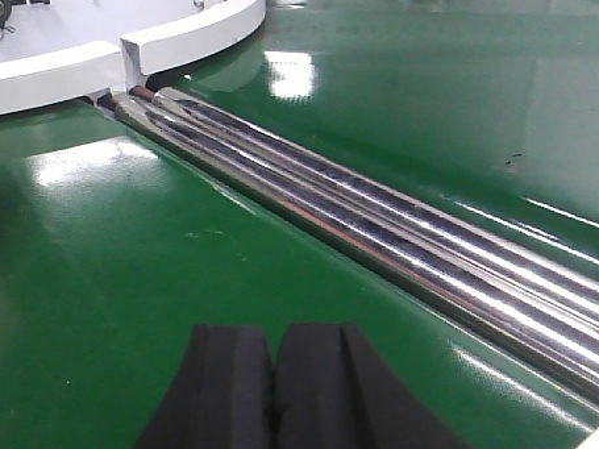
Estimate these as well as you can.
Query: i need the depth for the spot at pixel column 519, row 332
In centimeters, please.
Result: Approx. 34 cm
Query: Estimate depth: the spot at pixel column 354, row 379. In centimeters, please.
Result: Approx. 10 cm
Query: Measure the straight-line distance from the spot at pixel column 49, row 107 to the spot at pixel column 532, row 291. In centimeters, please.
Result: Approx. 44 cm
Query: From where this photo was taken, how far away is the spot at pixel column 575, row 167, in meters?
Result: Approx. 0.49 m
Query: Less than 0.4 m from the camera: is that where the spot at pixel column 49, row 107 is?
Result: Nope
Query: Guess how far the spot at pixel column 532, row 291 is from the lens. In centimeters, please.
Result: Approx. 37 cm
